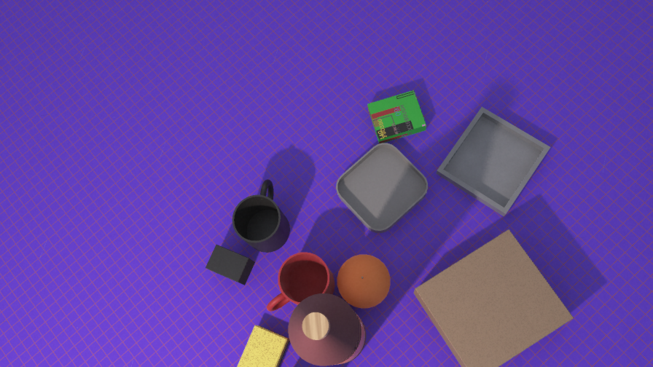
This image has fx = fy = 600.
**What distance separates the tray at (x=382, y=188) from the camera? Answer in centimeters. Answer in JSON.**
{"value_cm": 102.6}

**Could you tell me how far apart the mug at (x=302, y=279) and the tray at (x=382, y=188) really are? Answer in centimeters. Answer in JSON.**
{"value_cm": 20.6}

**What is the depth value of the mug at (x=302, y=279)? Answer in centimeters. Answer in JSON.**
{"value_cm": 99.6}

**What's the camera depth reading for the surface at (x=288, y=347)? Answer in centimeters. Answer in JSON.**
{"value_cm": 97.1}

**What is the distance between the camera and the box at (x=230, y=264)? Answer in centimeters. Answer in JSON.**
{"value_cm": 97.1}

